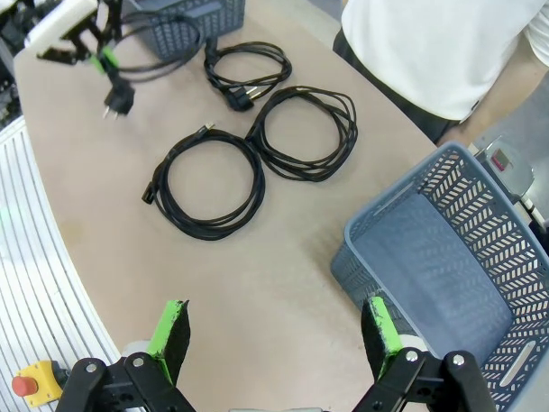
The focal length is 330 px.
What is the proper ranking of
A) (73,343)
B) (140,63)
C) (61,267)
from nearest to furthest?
(73,343) < (61,267) < (140,63)

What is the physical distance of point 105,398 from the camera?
0.260ft

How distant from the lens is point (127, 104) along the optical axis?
36.6 cm

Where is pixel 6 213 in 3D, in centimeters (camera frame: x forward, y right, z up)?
(57.1, -61.8, -1.2)

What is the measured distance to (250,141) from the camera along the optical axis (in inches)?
19.71

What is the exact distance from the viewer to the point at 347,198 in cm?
47.8

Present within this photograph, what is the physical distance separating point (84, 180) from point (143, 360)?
469mm

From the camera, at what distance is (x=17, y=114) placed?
1.454 metres

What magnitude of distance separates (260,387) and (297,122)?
1.331 ft

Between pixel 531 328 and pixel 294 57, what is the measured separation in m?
0.628

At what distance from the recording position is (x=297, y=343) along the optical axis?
1.278 ft

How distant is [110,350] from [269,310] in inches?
12.40

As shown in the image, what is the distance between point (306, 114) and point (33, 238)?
0.607m

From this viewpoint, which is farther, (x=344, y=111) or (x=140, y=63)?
(x=140, y=63)

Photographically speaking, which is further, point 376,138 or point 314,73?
point 314,73

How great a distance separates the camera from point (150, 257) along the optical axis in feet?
1.391

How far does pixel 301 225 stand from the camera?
0.456 metres

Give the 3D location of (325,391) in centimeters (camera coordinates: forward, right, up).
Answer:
(36.5, 6.6, -23.6)

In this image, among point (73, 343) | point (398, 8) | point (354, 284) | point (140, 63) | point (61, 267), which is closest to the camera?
point (354, 284)

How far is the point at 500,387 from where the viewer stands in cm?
29.3

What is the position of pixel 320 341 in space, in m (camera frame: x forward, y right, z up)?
(0.393, 0.060, -0.174)

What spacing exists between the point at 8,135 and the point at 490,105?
3.717 ft
